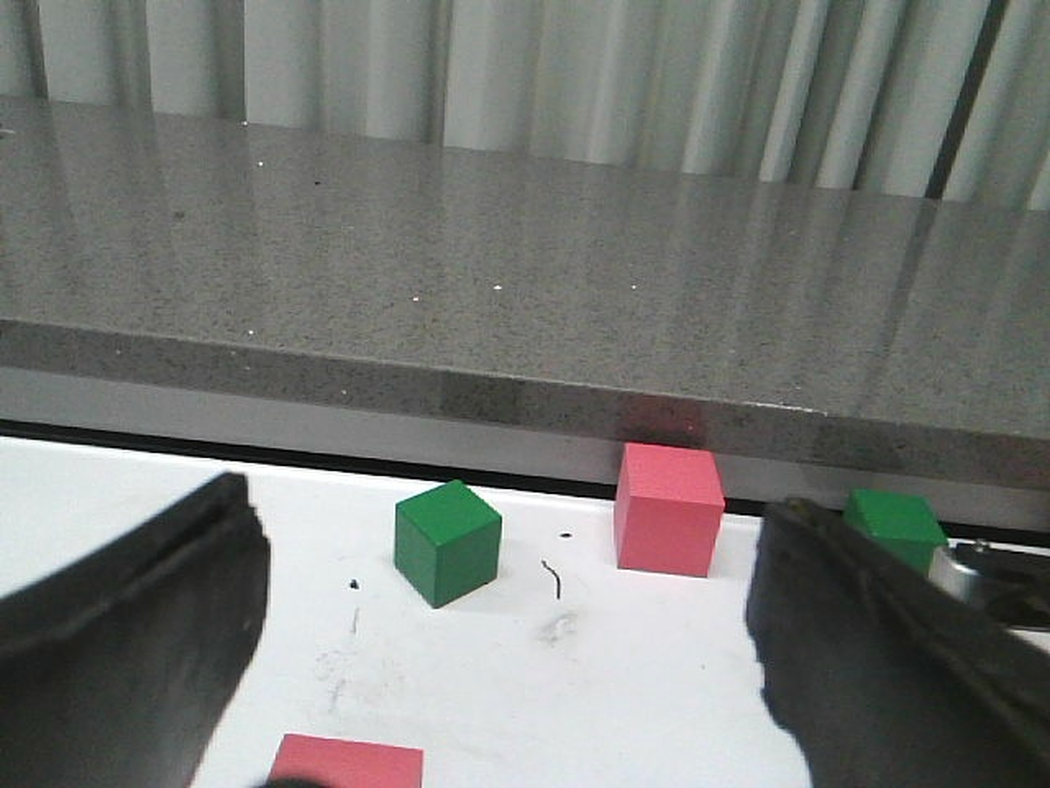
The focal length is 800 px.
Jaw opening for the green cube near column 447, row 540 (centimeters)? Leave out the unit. 7.7
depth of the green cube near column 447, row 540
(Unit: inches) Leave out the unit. 18.4
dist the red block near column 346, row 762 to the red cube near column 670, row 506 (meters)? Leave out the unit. 0.251
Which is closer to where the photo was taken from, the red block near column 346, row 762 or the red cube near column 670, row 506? red block
